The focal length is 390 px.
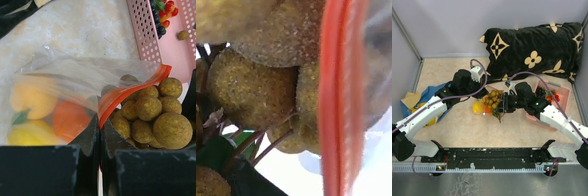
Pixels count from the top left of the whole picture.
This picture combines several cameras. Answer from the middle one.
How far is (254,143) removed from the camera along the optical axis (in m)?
0.125

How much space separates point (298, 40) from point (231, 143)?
0.145ft

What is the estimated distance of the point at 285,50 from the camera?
9.2cm

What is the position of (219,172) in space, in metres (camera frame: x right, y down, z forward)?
(-0.021, 0.021, 0.109)

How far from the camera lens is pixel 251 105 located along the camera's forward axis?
10.7 centimetres

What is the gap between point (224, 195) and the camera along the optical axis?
95 millimetres

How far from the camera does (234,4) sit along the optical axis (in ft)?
0.219

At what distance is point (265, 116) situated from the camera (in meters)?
0.110

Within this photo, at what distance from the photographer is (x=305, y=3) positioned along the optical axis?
8.4cm

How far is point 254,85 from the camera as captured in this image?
106mm

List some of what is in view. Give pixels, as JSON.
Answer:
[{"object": "strip", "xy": [337, 62]}]

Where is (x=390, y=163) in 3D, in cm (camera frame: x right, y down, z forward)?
(6.6, 4.6, 29.9)

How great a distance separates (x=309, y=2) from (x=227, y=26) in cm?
2.3
